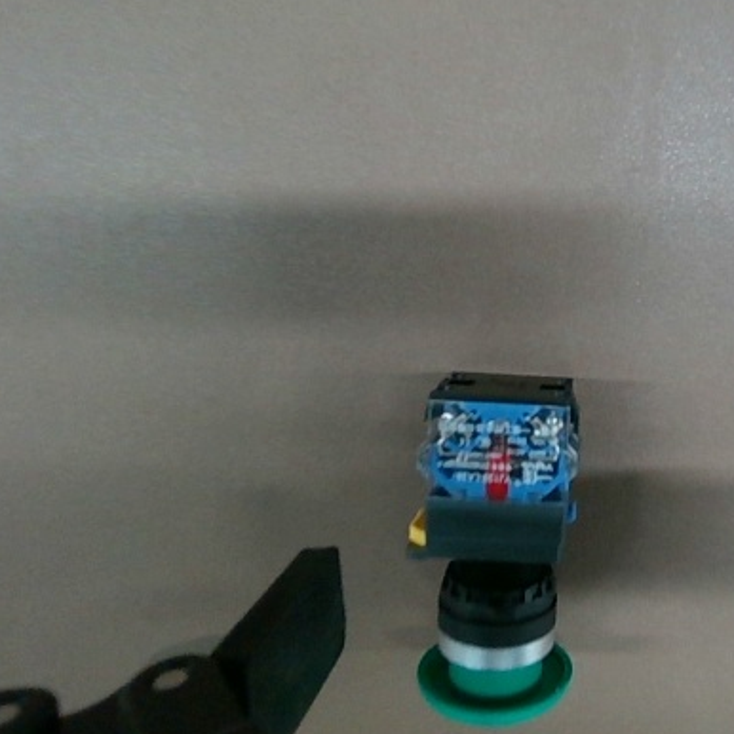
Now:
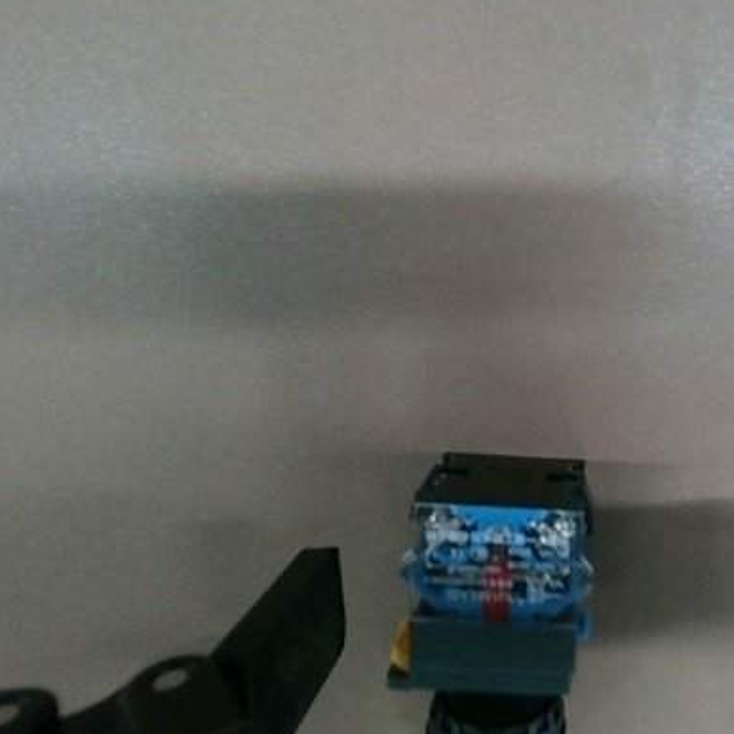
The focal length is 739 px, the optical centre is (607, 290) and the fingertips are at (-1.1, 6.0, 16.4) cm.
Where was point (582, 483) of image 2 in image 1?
[569, 394]
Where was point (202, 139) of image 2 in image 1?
[243, 151]
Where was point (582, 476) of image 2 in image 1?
[570, 389]
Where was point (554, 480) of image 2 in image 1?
[546, 388]
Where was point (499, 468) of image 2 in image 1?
[499, 381]
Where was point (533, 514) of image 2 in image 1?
[528, 409]
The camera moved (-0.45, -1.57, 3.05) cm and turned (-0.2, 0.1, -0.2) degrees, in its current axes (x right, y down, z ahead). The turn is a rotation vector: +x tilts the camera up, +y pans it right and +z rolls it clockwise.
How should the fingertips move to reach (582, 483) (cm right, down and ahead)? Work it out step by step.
Match in image 1: (569, 394)
Lens distortion: small
Corrected for the turn = (569, 394) rotated by (0.2, -0.1, 0.2) degrees = (567, 391)
Disparity in y = 391 − 483 = -92 px
Pixels from centre = 391 − 290 = 101 px
Depth = (focal length × move down − pixels from centre × move ahead) ÷ disparity = (739 × (-1.57) − 101 × 3.05) ÷ (-92) = (-1160.23 − 308.05) ÷ (-92) = -1468.28 ÷ (-92) = 16.0 cm
Right of the camera = (x − centre x) × depth ÷ focal length = (582 − 607) × 16.0 ÷ 739 = -0.5 cm
Down from the camera = (y − centre y) × depth ÷ focal length = (483 − 290) × 16.0 ÷ 739 = 4.2 cm
Offset = (right, down, depth) − fingertips = (-0.5, 4.2, 16.0) − (-1.1, 6.0, 16.4) = (0.6, -1.8, -0.4) cm
Between the fingers? maybe
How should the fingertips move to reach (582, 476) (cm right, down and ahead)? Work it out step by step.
Match in image 1: (570, 389)
Lens distortion: small
Corrected for the turn = (570, 389) rotated by (0.2, -0.1, 0.2) degrees = (568, 386)
Disparity in y = 386 − 476 = -90 px
Pixels from centre = 386 − 290 = 96 px
Depth = (focal length × move down − pixels from centre × move ahead) ÷ disparity = (739 × (-1.57) − 96 × 3.05) ÷ (-90) = (-1160.23 − 292.8) ÷ (-90) = -1453.03 ÷ (-90) = 16.1 cm
Right of the camera = (x − centre x) × depth ÷ focal length = (582 − 607) × 16.1 ÷ 739 = -0.5 cm
Down from the camera = (y − centre y) × depth ÷ focal length = (476 − 290) × 16.1 ÷ 739 = 4.1 cm
Offset = (right, down, depth) − fingertips = (-0.5, 4.1, 16.1) − (-1.1, 6.0, 16.4) = (0.6, -1.9, -0.3) cm
Between the fingers? no
